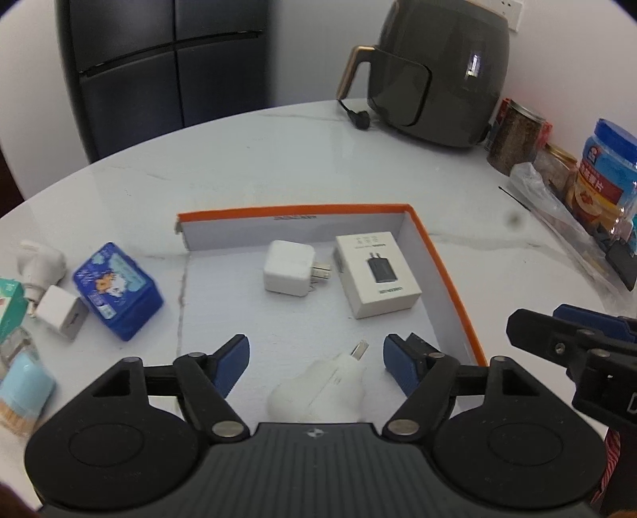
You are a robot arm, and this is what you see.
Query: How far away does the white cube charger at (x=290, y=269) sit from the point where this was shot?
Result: 24.5 centimetres
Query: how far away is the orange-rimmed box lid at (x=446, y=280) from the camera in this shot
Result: 23.5 centimetres
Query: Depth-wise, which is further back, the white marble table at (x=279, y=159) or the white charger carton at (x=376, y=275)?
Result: The white marble table
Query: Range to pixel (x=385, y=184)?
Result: 39.1 centimetres
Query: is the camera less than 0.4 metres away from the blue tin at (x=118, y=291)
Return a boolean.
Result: True
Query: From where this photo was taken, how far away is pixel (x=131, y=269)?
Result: 22.6 centimetres
